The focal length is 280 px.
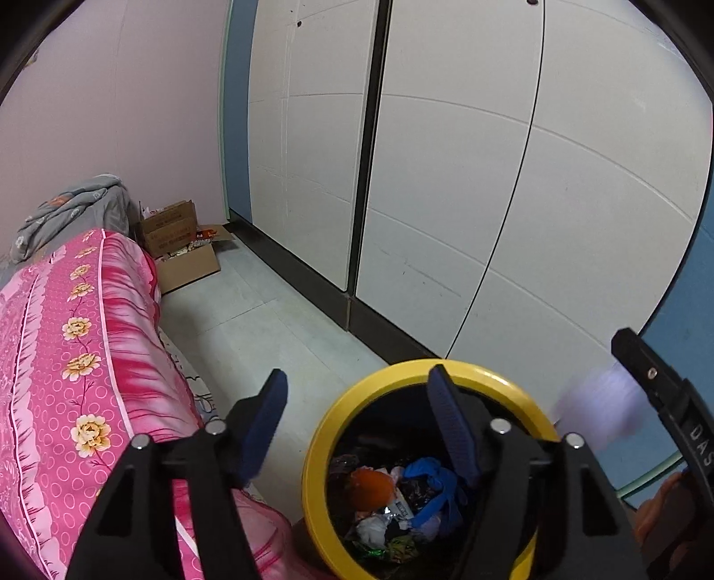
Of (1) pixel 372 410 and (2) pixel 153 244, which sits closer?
(1) pixel 372 410

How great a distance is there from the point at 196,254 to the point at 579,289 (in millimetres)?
1461

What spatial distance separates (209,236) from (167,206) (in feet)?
1.218

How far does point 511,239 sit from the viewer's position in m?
0.467

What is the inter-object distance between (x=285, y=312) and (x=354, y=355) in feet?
1.169

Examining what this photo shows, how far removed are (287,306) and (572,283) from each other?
1.023 m

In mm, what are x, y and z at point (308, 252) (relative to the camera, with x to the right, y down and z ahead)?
(-183, -196, 1014)

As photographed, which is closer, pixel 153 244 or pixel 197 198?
pixel 153 244

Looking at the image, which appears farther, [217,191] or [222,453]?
[217,191]

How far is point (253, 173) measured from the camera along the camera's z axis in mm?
1099

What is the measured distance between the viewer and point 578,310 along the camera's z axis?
0.403 meters

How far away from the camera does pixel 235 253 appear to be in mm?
1439

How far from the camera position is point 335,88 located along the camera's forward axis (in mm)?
583

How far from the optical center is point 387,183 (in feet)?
2.066

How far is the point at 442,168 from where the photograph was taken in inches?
19.97

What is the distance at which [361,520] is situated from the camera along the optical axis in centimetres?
32.0

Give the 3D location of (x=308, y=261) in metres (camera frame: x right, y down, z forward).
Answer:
(-0.189, -0.164, 1.040)

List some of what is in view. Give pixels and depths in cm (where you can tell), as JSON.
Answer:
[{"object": "open cardboard box", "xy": [182, 250], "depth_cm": 118.1}, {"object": "orange peel", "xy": [371, 490], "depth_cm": 32.9}, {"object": "pink floral cover", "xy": [67, 357]}, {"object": "yellow-rimmed black trash bin", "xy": [357, 397], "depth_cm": 25.4}, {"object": "grey blanket", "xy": [70, 209]}]
